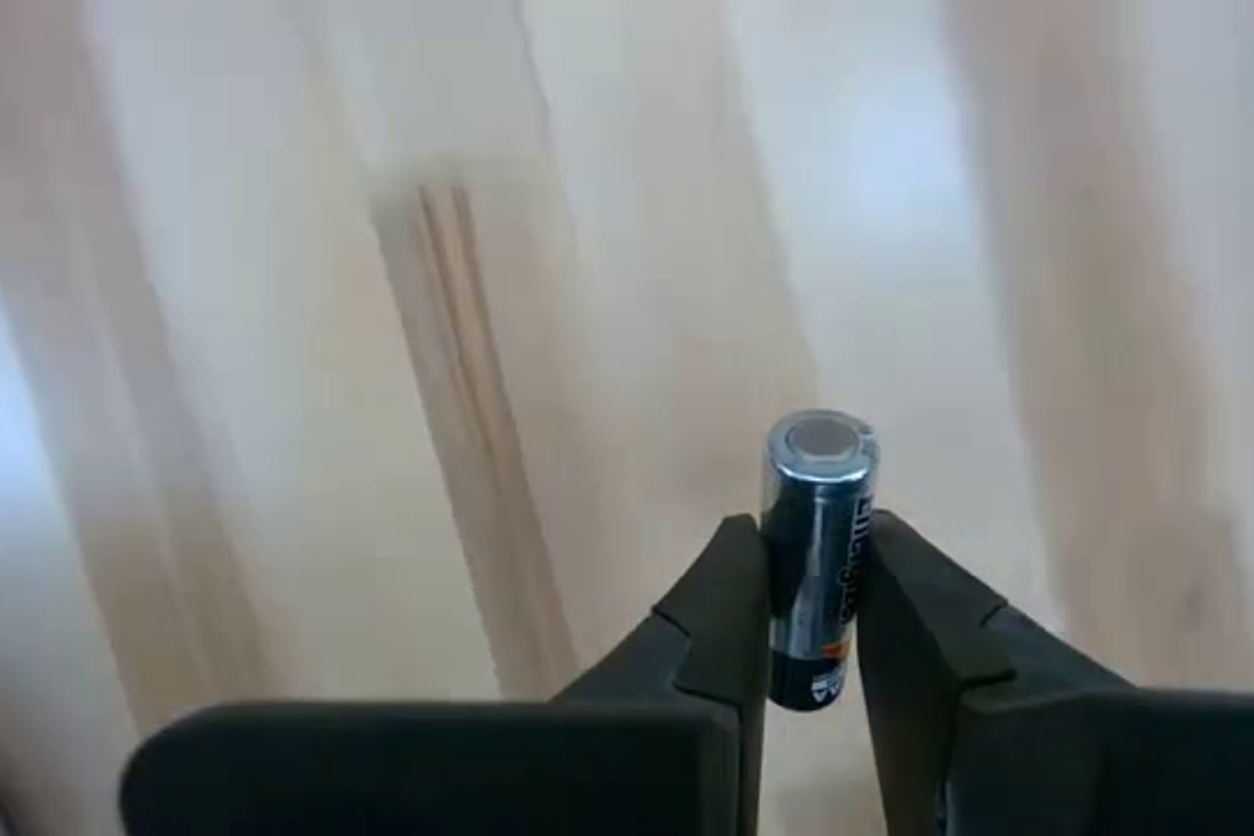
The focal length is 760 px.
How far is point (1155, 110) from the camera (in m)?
0.15
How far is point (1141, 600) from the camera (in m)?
0.17
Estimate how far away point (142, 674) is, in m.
0.18
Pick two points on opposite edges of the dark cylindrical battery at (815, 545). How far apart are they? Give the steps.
Physical size ≈ 4.2 cm
Opposite edges: (805, 710), (824, 409)
Size in pixels = sqrt((824 - 805)^2 + (710 - 409)^2) = 302 px
